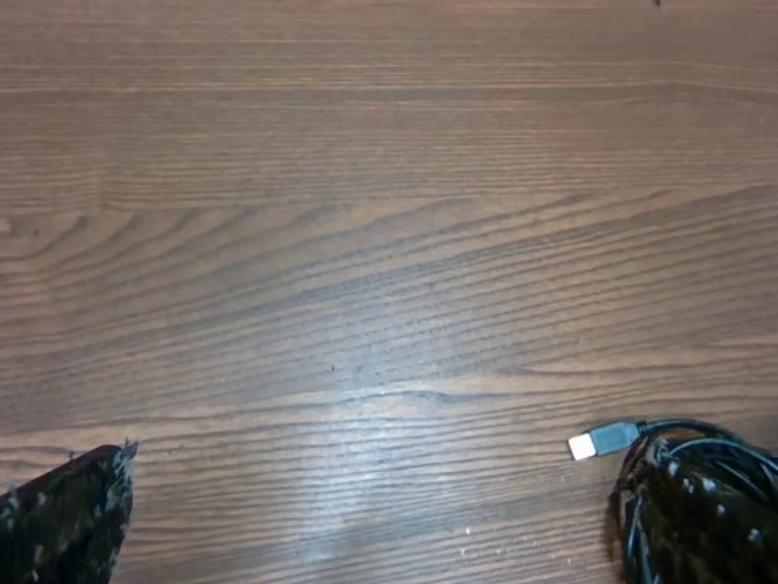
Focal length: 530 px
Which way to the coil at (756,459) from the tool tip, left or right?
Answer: right
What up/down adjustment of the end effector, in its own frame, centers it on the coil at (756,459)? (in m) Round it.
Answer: 0.15 meters down
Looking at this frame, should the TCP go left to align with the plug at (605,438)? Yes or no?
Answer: no
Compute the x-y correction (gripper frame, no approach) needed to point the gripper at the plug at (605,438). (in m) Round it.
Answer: 0.13 meters right, 0.15 meters down
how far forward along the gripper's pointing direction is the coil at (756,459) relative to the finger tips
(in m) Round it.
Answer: 0.16 meters
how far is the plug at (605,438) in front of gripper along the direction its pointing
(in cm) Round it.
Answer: 18 centimeters
